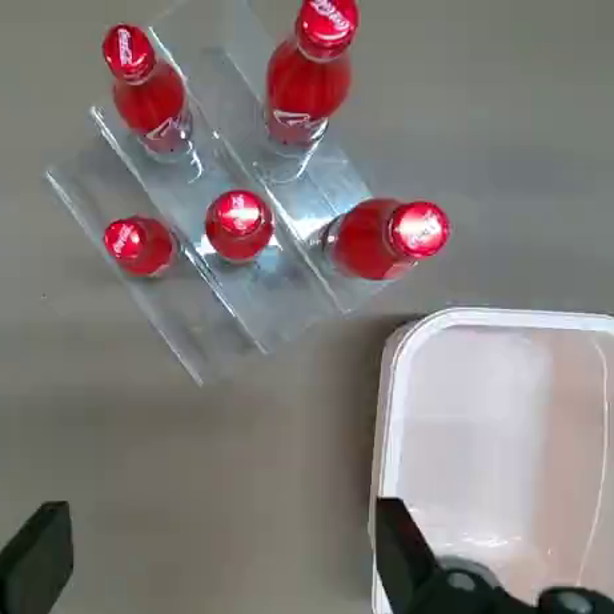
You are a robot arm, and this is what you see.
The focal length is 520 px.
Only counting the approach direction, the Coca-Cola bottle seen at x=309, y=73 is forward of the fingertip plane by 15 cm.
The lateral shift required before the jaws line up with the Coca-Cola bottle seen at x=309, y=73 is 4 cm to the right.
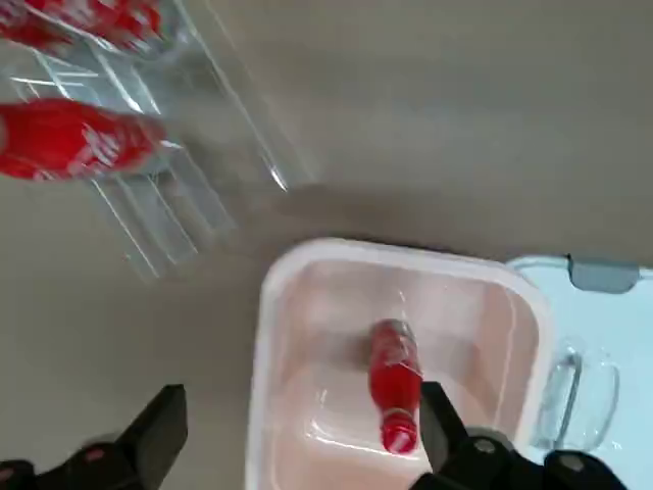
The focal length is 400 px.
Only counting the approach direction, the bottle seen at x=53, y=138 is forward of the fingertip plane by 10 cm.
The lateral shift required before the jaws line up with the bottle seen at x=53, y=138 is 16 cm to the left.
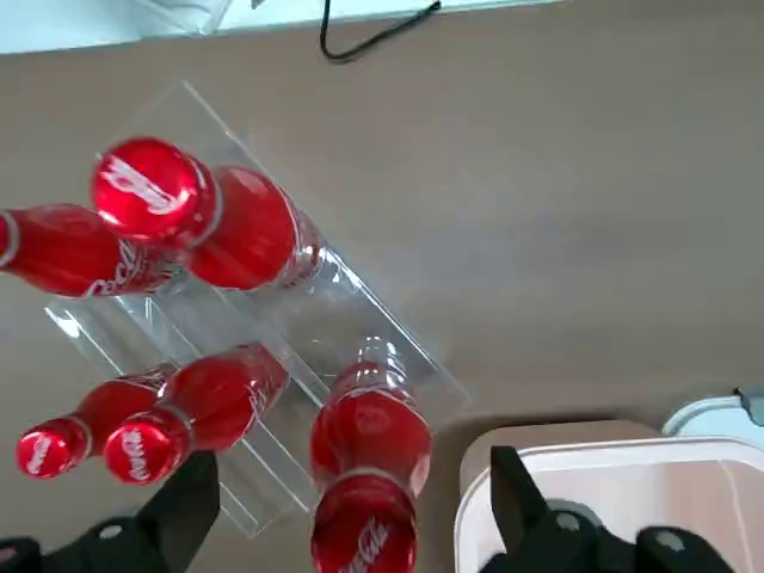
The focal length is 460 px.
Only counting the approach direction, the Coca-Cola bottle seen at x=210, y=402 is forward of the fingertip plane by 6 cm.
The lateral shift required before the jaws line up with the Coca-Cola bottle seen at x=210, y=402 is 7 cm to the left.
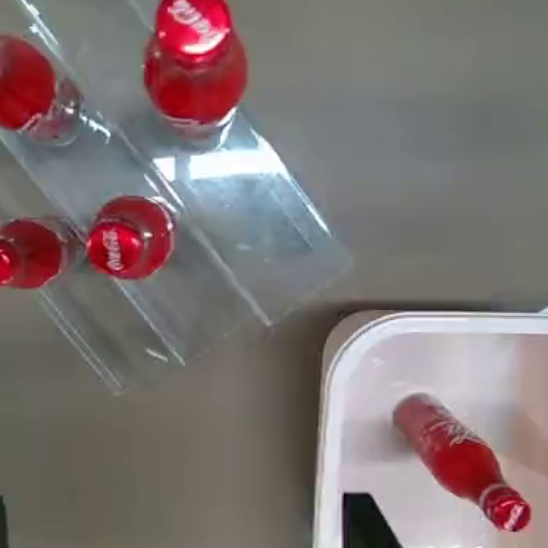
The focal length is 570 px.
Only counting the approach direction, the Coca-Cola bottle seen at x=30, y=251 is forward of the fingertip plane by 21 cm.
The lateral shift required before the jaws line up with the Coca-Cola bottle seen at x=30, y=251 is 11 cm to the left.
